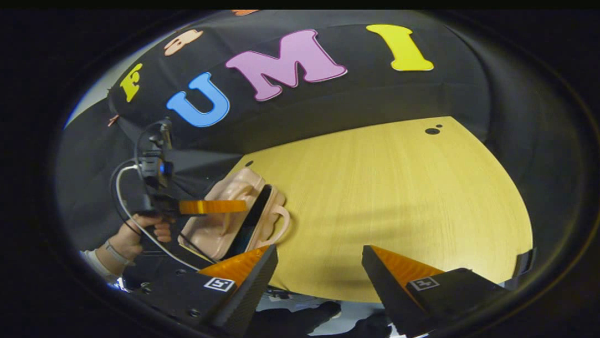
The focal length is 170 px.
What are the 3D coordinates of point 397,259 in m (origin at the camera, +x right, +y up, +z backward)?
(0.074, -0.076, -0.093)

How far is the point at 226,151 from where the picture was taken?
925mm

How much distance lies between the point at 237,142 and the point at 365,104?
2.275 feet

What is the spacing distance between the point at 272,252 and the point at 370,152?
470 mm

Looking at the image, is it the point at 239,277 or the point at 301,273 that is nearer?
the point at 239,277

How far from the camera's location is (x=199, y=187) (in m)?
0.95

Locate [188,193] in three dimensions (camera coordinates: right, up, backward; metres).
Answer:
(-0.755, -0.150, -0.916)

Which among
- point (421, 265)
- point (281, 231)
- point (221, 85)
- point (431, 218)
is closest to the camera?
point (421, 265)

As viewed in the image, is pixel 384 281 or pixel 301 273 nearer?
pixel 384 281

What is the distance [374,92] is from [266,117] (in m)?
0.48

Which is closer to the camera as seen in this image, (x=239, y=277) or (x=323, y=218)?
(x=239, y=277)

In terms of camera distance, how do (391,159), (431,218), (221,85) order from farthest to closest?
(221,85) → (391,159) → (431,218)

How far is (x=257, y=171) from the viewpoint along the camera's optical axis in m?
0.77

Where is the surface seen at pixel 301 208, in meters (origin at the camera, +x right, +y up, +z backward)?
(0.004, -0.123, -0.456)

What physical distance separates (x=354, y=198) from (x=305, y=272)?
0.761 feet

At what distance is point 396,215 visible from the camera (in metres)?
0.30

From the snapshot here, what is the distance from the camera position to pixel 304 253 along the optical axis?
0.33 metres

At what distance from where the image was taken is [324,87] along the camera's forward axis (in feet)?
1.83

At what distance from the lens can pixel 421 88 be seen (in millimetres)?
421

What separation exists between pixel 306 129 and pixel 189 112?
0.63m

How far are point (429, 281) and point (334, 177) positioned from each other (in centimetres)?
44.4

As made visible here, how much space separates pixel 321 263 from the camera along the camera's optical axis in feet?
0.95

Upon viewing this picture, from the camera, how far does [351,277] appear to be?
23.5 centimetres
